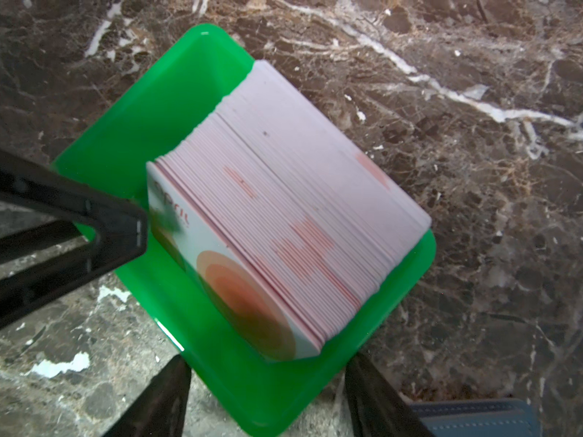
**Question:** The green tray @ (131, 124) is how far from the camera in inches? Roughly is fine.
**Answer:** Looks like 4 inches.

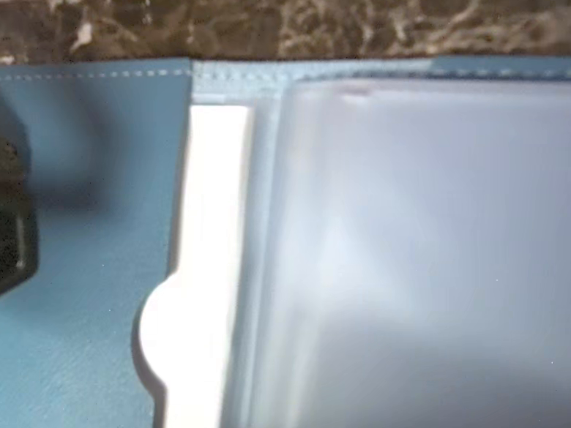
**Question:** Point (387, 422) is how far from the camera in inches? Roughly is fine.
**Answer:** Looks like 4 inches.

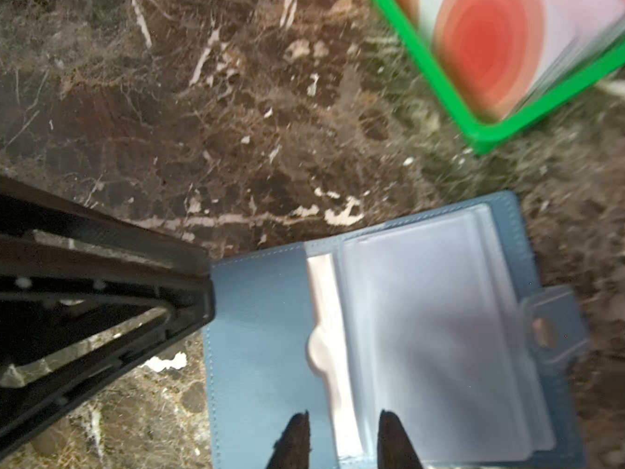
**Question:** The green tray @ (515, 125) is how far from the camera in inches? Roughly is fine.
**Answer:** Looks like 4 inches.

